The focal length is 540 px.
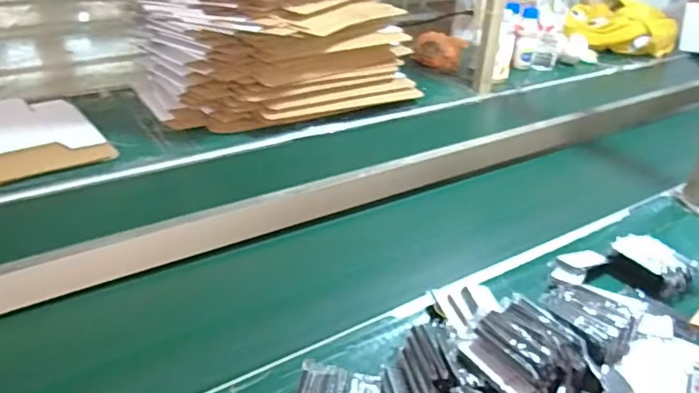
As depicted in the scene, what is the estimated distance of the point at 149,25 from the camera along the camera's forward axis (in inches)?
43.26

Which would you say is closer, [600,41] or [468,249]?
[468,249]

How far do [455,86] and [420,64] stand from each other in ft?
0.620

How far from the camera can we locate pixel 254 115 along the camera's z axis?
1107 mm

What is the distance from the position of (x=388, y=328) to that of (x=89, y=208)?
22.14 inches

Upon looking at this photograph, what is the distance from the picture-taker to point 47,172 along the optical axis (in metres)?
0.950

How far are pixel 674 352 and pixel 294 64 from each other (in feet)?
2.735

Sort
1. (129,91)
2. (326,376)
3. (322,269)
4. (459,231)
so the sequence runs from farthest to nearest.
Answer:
(129,91)
(459,231)
(322,269)
(326,376)

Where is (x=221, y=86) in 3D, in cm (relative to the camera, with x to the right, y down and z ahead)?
(-24.9, -21.5, 109.5)

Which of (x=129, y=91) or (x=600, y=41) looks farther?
(x=600, y=41)

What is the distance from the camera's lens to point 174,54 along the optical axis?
1.122m

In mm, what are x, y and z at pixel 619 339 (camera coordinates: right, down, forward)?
(313, 166, 606)

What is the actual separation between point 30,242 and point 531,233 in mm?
806

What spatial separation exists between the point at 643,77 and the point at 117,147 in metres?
1.574

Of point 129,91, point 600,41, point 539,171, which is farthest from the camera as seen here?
point 600,41

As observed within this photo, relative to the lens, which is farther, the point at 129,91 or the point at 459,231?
the point at 129,91

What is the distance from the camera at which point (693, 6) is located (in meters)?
1.798

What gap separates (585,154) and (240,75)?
0.737 metres

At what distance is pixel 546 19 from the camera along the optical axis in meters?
1.524

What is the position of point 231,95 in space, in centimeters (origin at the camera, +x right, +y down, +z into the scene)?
(-23.1, -19.9, 110.0)

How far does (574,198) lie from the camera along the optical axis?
0.977 m

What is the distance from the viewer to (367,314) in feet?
2.335

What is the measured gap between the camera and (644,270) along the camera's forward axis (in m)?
0.748
